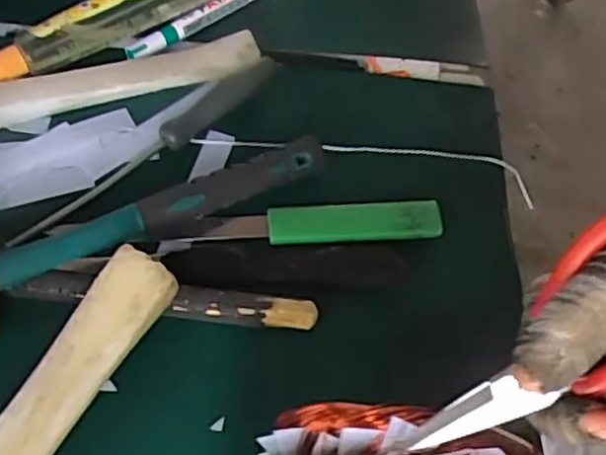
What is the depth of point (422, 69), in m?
0.567
